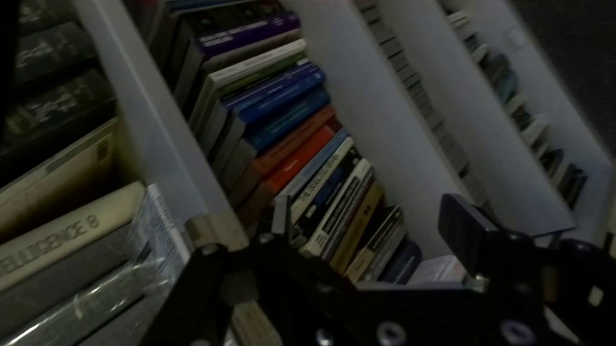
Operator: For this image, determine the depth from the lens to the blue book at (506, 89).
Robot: approx. 979 millimetres
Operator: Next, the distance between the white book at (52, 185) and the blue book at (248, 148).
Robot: approx. 256 millimetres
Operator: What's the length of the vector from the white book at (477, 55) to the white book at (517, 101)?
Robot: approx. 185 millimetres
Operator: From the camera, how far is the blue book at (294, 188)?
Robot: approx. 542 millimetres
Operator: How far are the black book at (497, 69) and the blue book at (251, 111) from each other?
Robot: approx. 842 millimetres
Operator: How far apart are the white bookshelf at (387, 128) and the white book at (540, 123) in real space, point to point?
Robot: approx. 693 millimetres
